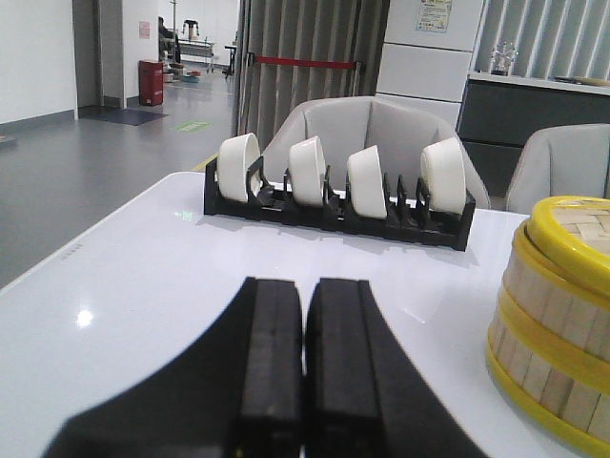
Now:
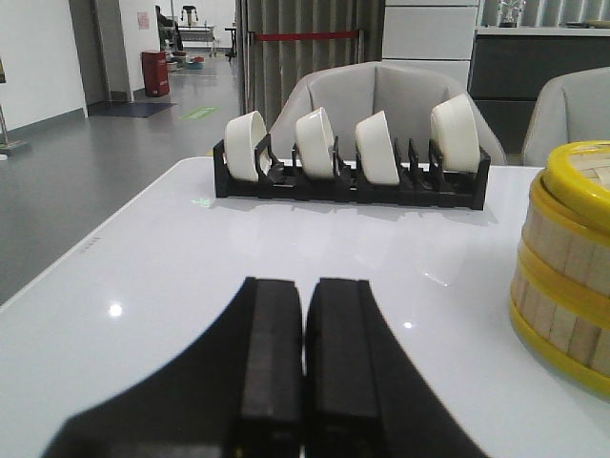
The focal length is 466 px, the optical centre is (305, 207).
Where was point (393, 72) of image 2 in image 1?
[386, 108]
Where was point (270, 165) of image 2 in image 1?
[260, 187]
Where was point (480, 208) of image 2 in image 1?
[463, 249]
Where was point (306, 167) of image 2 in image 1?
[296, 193]
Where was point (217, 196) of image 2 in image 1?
[205, 213]
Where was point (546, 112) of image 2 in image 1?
[531, 161]
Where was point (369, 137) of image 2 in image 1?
[360, 170]
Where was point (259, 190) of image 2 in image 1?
[248, 211]
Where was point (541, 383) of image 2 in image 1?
[512, 429]
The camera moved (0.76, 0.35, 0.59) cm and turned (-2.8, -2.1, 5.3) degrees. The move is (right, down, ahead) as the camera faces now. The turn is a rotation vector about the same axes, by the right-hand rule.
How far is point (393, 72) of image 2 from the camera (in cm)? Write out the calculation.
Same point in image 1: (386, 108)
Lens distortion: small
Corrected for the turn = (386, 108) rotated by (2.8, 2.1, -5.3) degrees = (394, 75)
Shift in y = 75 - 72 = 3 px, too small to triangulate
Depth ~ 105.4 cm
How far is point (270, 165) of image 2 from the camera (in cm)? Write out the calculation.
Same point in image 1: (260, 187)
Lens distortion: small
Corrected for the turn = (260, 187) rotated by (2.8, 2.1, -5.3) degrees = (274, 168)
Shift in x = 274 - 270 = 4 px, too small to triangulate
Depth ~ 78.5 cm
